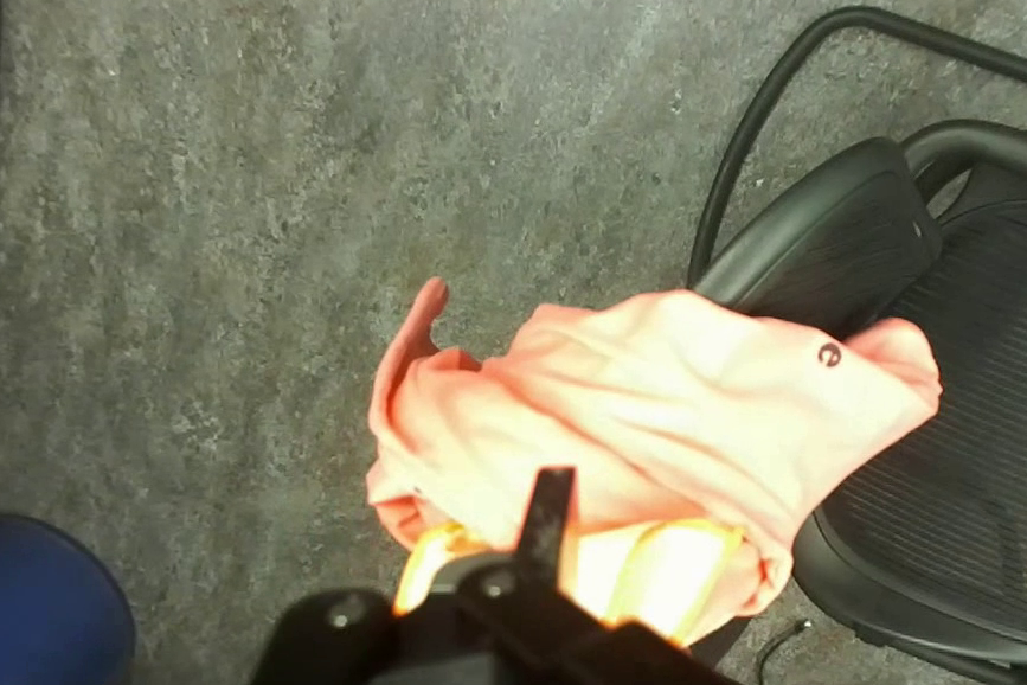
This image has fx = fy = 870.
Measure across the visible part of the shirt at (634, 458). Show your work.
True size ≈ 22.6 cm
Edges: (368, 422), (835, 486)
Size in pixels = √((835 - 368)² + (486 - 422)²) = 471 px
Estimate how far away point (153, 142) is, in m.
1.472
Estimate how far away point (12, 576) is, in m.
1.859
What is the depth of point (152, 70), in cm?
141.5
